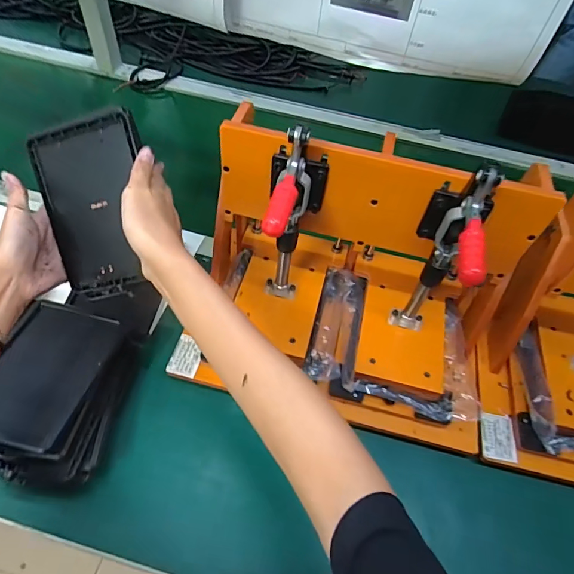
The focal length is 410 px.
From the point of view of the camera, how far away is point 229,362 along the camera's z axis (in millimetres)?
306

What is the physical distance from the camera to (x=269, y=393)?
0.949 ft

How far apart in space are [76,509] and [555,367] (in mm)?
584

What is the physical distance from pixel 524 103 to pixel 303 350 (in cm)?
78.8

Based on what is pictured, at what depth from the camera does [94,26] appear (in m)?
0.86

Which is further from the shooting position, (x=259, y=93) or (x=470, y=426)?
(x=259, y=93)

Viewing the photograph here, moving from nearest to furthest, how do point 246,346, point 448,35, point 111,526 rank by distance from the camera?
point 246,346 < point 448,35 < point 111,526

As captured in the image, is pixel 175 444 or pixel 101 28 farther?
pixel 101 28

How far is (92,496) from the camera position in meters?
0.44

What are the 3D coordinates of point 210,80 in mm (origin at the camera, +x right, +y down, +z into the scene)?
(-179, -479, 977)

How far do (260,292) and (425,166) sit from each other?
237 millimetres

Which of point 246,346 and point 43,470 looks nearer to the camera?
point 246,346

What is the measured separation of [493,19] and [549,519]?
509mm

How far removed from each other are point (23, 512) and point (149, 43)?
1.00 meters

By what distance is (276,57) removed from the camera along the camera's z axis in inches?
39.41

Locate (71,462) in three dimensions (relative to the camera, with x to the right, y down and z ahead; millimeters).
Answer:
(-211, 173, 386)

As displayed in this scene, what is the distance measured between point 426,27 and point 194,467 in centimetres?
50.9

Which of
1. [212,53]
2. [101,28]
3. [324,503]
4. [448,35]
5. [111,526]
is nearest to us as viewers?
[324,503]

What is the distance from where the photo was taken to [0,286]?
14.22 inches

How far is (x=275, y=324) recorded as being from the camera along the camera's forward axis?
49.1 cm

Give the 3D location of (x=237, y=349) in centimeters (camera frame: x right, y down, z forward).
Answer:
(-3.8, 4.7, 30.3)

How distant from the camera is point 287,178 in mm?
355

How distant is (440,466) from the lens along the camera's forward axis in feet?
1.50
